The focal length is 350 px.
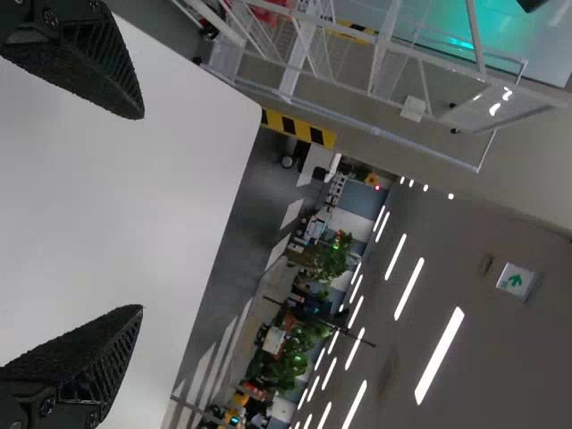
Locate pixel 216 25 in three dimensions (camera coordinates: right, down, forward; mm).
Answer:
(-303, -820, 1538)

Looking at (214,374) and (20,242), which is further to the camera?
(214,374)

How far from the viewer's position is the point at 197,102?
1.310 ft

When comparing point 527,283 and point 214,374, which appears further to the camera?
point 214,374

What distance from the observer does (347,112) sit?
2.10 metres

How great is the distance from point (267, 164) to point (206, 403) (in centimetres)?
473.8

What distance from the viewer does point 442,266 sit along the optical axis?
5.25 metres

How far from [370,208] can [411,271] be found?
8230 millimetres

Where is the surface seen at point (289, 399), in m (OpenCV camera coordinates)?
(0.138, 7.022, 12.957)

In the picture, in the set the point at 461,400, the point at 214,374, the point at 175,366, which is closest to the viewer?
the point at 175,366

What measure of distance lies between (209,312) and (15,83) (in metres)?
4.29

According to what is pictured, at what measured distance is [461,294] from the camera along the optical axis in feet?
13.94

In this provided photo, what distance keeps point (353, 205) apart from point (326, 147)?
43.149 feet

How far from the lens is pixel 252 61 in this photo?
7.134 feet

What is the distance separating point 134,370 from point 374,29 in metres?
2.12

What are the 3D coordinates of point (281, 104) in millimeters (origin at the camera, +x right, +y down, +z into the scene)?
(-21, -662, 2170)

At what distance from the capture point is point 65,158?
251mm

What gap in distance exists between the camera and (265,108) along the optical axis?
7.198 feet

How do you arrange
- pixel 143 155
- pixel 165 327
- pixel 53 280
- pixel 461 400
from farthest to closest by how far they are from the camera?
1. pixel 461 400
2. pixel 165 327
3. pixel 143 155
4. pixel 53 280

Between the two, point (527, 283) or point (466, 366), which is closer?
point (527, 283)

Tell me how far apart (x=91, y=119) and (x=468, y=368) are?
4.04m

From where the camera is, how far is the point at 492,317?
3.36 meters

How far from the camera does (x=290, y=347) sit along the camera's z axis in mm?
11344
